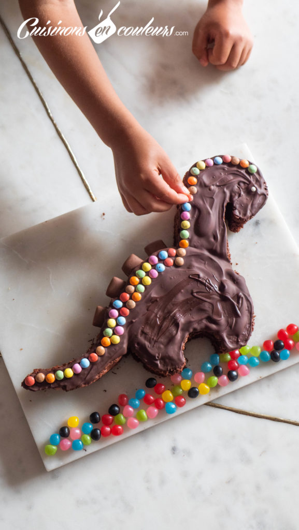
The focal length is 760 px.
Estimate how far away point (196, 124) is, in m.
0.991
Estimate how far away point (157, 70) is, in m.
1.005
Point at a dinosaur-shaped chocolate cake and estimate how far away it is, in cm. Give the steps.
Position in the image: (176, 284)
Edges: (66, 390), (261, 176)
Size in the image = √((261 - 66)² + (390 - 176)²) = 290 px
Physical size ≈ 33.0 cm
Depth = focal length × physical size / size in the image = 760 × 33.0 / 290 = 86.5 cm
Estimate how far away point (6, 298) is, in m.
0.911
